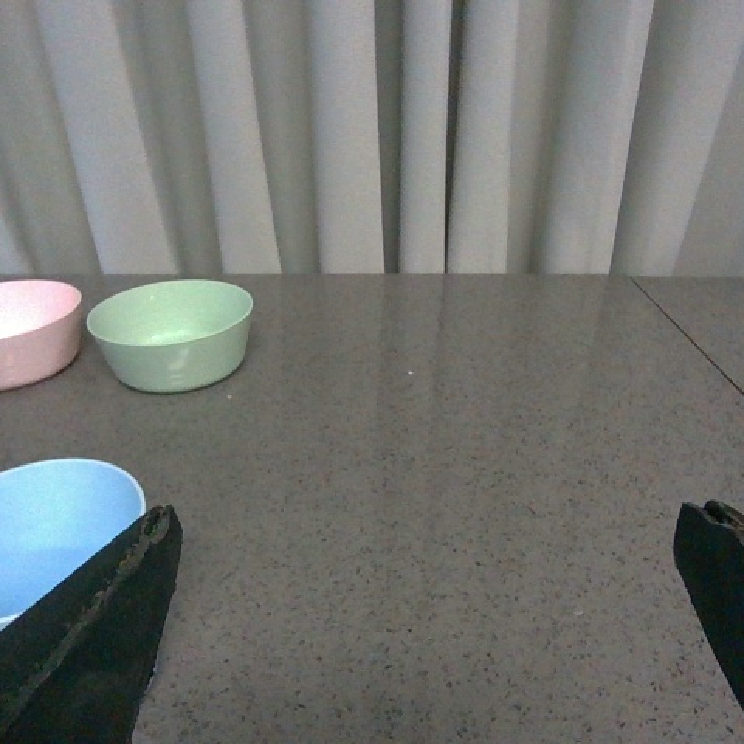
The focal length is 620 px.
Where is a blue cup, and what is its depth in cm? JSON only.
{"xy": [5, 541], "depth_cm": 24.1}
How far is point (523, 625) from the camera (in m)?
0.269
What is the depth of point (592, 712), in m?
0.235
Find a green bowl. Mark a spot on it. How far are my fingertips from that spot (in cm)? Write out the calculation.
Where the fingertips would meet: pixel (410, 518), depth ≈ 10.0 cm
Green bowl: pixel (149, 352), depth ≈ 40.6 cm
Ahead = object depth - fingertip depth = 40.6 - 10.0 = 30.6 cm
Right of the fingertips ≈ -14.8 cm
Down from the fingertips ≈ -4.0 cm
Total distance = √(ahead² + right² + down²) = √(30.6² + (-14.8)² + (-4.0)²) = 34.2 cm
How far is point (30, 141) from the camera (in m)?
0.610
